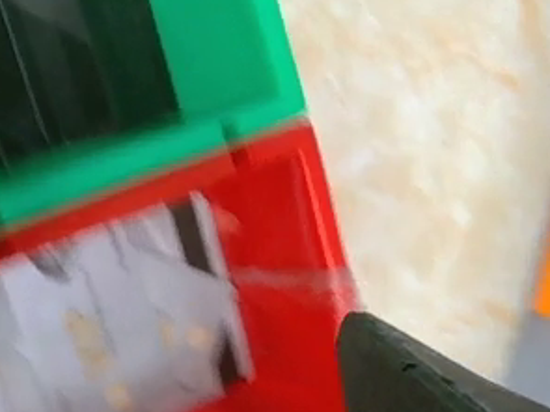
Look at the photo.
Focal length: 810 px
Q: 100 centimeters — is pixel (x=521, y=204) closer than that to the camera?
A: yes
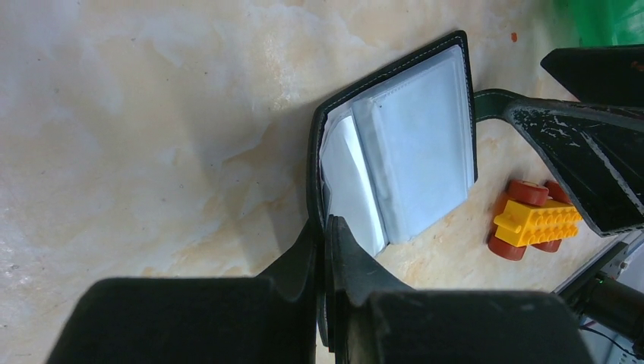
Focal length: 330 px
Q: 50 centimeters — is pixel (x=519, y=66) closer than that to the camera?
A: yes
